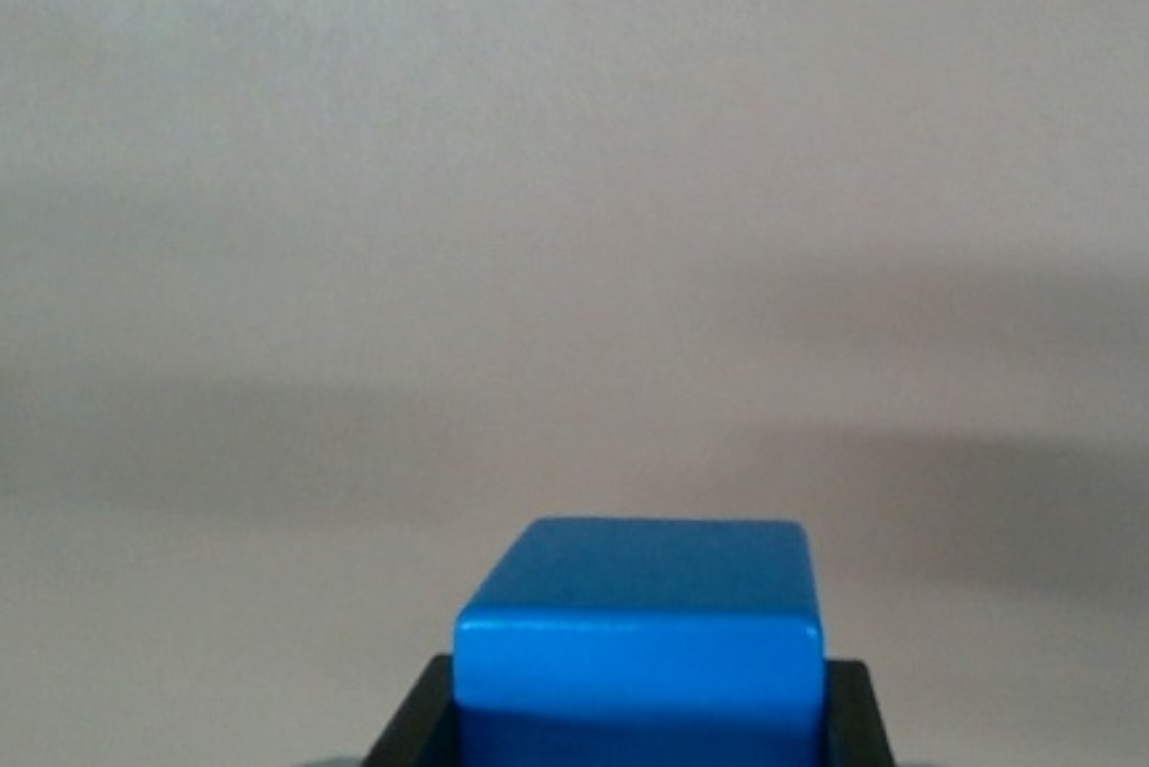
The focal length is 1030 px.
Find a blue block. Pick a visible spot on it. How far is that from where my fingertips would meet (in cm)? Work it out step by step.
Where the fingertips would meet: at (655, 715), depth: about 16.4 cm
Blue block: at (638, 662), depth: about 13.2 cm
Ahead = object depth - fingertip depth = 13.2 - 16.4 = -3.2 cm
Right of the fingertips: about 0.0 cm
Down from the fingertips: about -1.8 cm
Distance = sqrt(ahead^2 + right^2 + down^2) = sqrt((-3.2)^2 + 0.0^2 + (-1.8)^2) = 3.7 cm
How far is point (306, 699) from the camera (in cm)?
40.3
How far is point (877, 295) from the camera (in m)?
0.353
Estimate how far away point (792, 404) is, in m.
0.363
